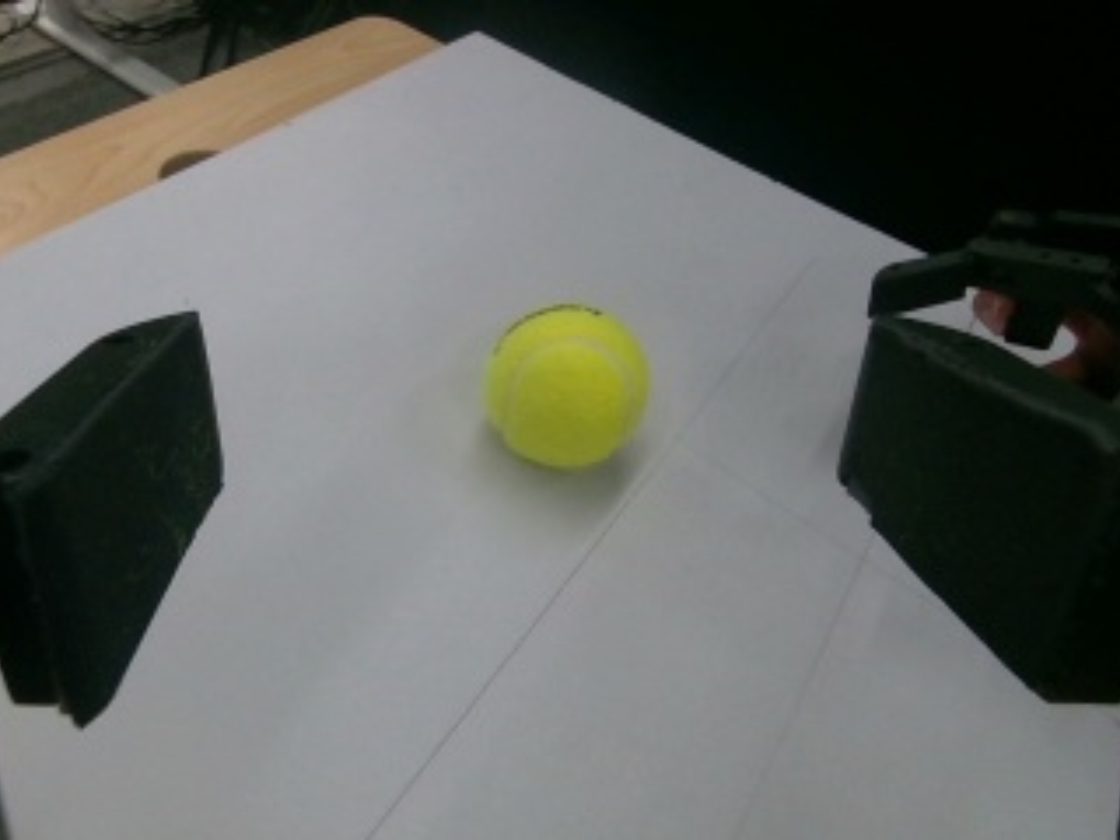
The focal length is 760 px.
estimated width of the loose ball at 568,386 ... 6 cm
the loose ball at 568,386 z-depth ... 28 cm
